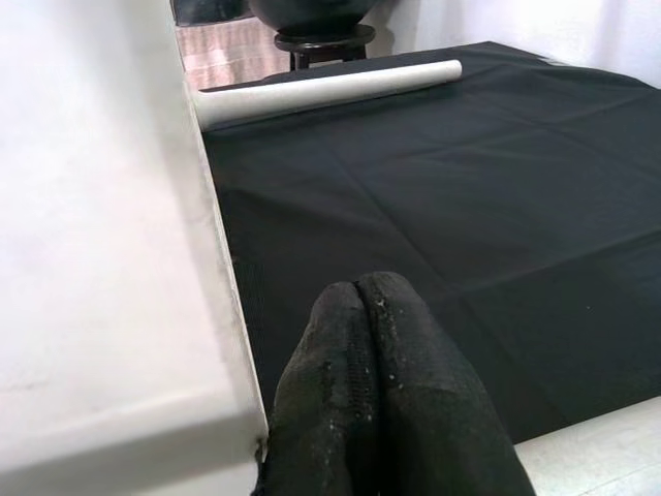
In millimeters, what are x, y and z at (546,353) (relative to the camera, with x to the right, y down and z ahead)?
(122, 62, 248)

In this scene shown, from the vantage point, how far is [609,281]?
29.1cm

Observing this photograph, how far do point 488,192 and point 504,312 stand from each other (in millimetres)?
151

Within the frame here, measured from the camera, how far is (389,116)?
1.794ft

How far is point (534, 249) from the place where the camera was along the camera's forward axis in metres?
0.322

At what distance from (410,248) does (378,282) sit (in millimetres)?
252

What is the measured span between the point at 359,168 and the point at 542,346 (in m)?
0.255

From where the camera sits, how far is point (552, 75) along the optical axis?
0.628m

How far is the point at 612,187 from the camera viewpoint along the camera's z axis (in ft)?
1.264

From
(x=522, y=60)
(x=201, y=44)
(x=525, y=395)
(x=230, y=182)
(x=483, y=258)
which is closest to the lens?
(x=525, y=395)

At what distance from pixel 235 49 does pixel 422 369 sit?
141.2 cm

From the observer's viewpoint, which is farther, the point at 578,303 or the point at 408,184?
the point at 408,184

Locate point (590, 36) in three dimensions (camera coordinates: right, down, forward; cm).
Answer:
(39.1, -32.5, 65.8)

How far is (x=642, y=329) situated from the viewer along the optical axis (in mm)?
258

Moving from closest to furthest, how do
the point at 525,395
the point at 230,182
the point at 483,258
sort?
the point at 525,395, the point at 483,258, the point at 230,182

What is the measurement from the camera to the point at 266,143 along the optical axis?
503 millimetres

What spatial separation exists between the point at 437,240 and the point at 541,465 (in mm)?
178

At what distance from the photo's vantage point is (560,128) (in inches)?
19.29

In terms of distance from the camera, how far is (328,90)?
0.539 meters

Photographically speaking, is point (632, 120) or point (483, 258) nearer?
point (483, 258)

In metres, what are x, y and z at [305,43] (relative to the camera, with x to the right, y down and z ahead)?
(-0.079, -0.507, 1.059)

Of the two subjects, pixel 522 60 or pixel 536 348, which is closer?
pixel 536 348

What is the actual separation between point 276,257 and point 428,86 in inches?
16.31
